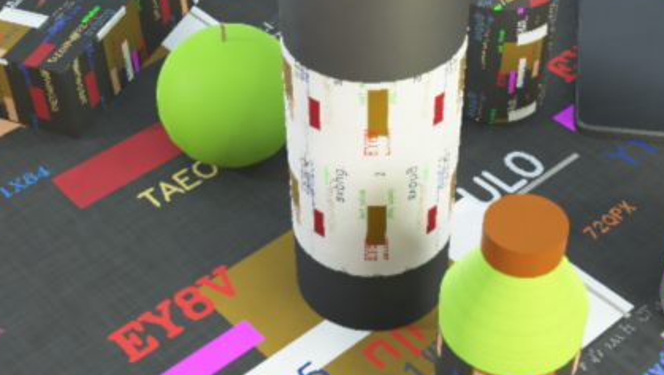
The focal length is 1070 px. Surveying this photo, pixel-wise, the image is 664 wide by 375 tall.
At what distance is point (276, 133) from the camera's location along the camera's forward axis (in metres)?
0.574

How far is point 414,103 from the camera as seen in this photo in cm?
42.6

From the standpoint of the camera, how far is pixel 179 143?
0.579m

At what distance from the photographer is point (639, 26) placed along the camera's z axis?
0.681 metres

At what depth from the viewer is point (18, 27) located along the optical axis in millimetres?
627

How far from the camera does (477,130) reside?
62.5 cm

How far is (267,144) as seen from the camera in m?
0.575

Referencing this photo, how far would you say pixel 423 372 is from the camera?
499 mm

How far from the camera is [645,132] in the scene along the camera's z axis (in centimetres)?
60.9
